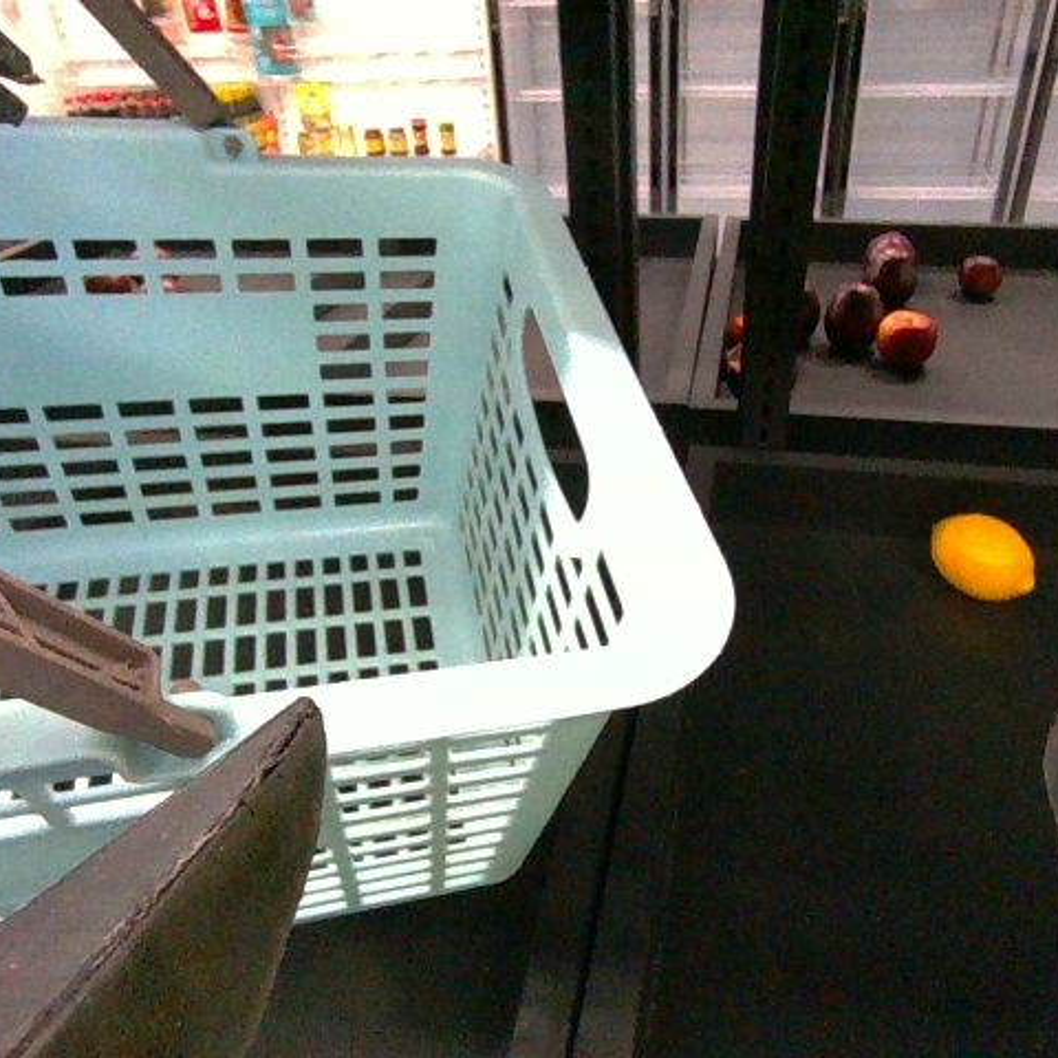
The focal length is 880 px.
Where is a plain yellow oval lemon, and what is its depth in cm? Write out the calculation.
Location: (981, 558)
Edge pixels: (931, 557), (1034, 557)
Apparent span = 1034 - 931 = 103 px
Actual span ≈ 8.4 cm
Distance from the camera = focal length * actual span / apparent span = 880 * 8.4 / 103 = 71.8 cm
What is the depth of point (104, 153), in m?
0.339
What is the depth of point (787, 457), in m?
0.818
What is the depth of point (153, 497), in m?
0.426
